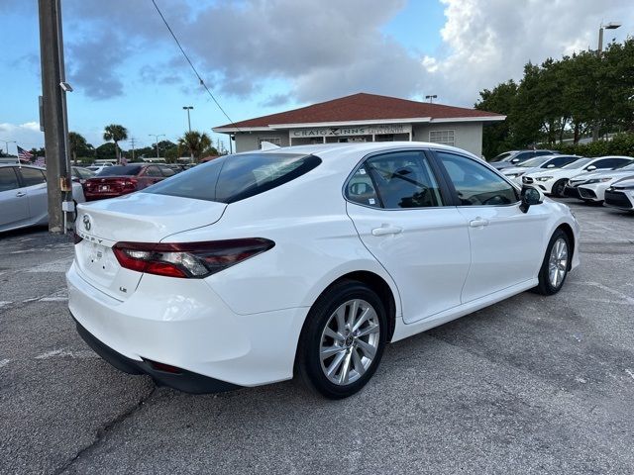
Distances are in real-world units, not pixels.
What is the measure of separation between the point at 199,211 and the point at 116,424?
4.35 feet

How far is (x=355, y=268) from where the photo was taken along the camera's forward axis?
9.35 feet

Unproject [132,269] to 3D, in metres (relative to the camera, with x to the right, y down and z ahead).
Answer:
(-0.95, 0.17, 2.48)

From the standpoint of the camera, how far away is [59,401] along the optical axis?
9.82 feet

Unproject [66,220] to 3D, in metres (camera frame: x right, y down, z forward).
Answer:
(-5.09, -0.35, 9.81)

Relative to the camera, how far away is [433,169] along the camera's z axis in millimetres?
3711

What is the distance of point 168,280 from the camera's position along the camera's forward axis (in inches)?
92.7

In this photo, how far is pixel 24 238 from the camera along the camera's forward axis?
30.4 feet

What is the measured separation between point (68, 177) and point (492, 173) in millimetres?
8608

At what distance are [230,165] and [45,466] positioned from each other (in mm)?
2112

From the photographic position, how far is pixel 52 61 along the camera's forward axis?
9531 mm

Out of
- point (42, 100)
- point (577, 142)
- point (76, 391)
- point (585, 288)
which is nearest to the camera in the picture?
point (76, 391)

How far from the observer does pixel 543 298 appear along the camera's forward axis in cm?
498

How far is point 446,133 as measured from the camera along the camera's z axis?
24859 millimetres

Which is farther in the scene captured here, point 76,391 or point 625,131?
point 625,131

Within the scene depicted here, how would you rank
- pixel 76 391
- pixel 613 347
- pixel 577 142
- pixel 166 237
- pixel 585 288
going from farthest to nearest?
pixel 577 142, pixel 585 288, pixel 613 347, pixel 76 391, pixel 166 237

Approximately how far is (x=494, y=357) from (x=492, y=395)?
0.60 meters

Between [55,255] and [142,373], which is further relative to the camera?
[55,255]

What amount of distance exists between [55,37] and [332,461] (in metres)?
10.1

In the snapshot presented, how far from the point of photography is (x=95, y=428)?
270 centimetres

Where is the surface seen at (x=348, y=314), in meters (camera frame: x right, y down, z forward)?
(0.19, 0.47, 2.94)

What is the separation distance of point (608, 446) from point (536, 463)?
0.46m

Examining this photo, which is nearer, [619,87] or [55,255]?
[55,255]
